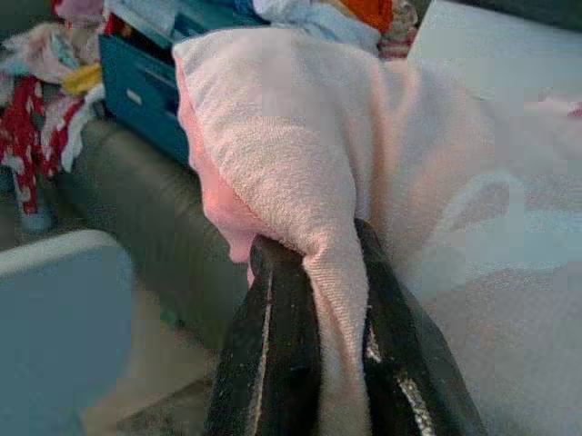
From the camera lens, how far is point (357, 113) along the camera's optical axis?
114mm

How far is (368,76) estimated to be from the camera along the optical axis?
124 millimetres

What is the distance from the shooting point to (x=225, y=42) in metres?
0.13

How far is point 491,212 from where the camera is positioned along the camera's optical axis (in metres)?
0.10

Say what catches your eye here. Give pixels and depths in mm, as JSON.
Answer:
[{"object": "pink cloth", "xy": [336, 181], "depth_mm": 81}]

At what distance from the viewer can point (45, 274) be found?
26.9 centimetres

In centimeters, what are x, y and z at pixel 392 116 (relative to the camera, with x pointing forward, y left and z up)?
(11.5, -3.0, 3.1)

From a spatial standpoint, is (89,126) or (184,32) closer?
(184,32)

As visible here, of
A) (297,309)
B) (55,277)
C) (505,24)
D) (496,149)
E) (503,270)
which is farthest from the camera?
(505,24)

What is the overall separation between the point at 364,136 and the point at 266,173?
0.04m

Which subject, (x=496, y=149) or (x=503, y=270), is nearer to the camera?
(x=503, y=270)

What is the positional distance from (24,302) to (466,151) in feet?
0.99

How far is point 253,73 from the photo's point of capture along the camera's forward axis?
110 mm

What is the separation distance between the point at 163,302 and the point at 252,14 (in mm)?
644

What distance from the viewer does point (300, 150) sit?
84 mm

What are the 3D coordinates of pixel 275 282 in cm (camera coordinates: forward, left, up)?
(6.6, 0.3, -1.2)

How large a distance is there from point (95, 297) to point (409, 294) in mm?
318

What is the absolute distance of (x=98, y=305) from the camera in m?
0.32
